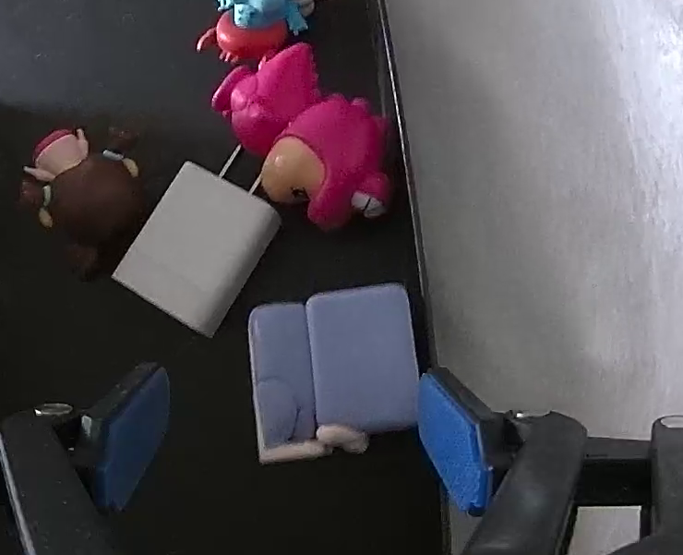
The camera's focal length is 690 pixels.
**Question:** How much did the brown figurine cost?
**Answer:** Can't tell from the photo.

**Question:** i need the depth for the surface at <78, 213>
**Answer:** The surface at <78, 213> sits about 0.217 meters away.

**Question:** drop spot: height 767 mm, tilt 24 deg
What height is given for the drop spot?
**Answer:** 767 mm

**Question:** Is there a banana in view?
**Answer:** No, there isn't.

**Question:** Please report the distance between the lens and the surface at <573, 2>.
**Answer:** Somewhere near 0.241 meters.

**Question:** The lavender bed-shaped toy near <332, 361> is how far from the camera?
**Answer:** That's 0.181 meters.

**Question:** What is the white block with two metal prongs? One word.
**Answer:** Charger

